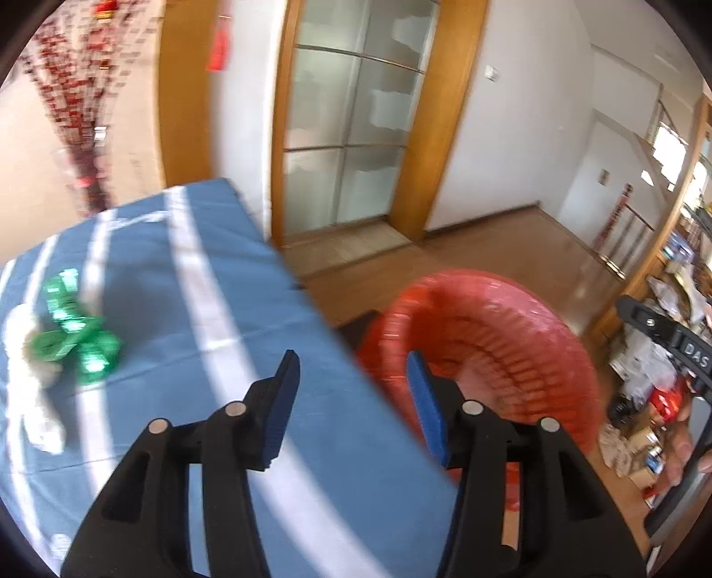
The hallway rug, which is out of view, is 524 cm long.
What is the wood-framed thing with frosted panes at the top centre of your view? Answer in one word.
Door
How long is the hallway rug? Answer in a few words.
524 cm
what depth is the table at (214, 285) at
23.6 centimeters
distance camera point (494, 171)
177.0 centimeters
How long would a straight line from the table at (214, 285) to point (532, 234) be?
303.0 centimeters
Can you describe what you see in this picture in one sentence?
Two black gripper fingers are in front of a blue-and-white striped tabletop holding a knotted green item and a white one, with a red basket beside it in a room with a wooden-framed glass door.
